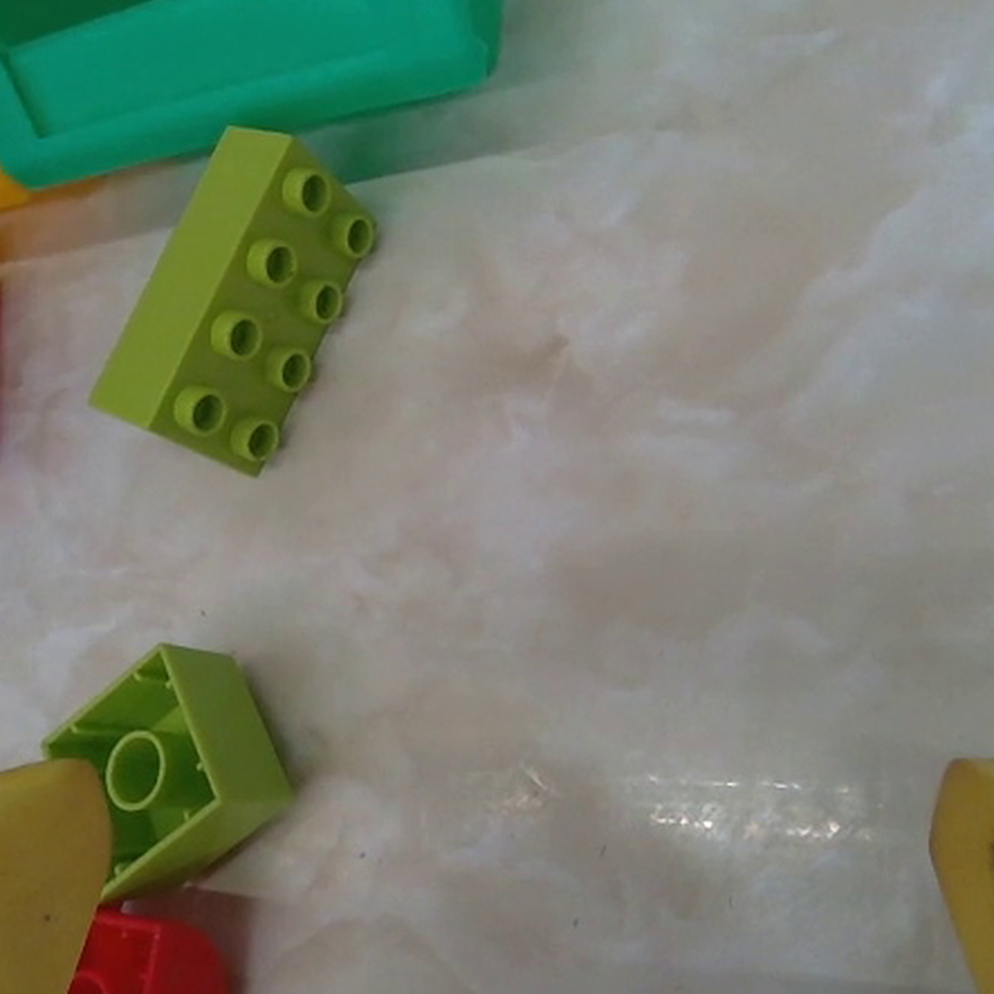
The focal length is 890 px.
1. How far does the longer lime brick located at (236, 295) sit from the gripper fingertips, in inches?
4.6in
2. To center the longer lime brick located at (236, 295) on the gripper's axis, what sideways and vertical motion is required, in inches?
left 2.1in, up 1.1in
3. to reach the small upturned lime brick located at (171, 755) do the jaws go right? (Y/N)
N
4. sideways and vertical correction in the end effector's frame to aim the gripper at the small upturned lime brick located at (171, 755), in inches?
left 2.3in, down 1.4in
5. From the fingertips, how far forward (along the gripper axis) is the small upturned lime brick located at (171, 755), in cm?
4.6cm
